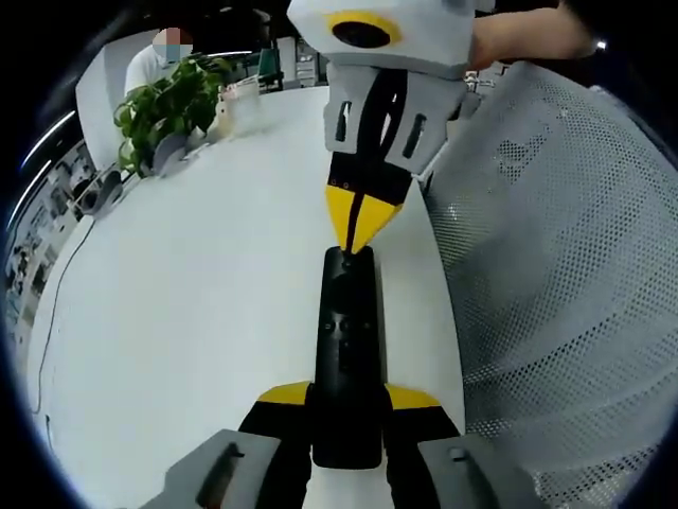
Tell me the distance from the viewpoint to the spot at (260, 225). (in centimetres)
About 21.0 centimetres from the camera.
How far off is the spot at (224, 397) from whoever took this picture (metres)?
0.115 metres from the camera.
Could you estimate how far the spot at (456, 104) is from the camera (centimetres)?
Depth: 7.8 centimetres.
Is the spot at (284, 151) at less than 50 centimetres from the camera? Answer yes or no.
yes
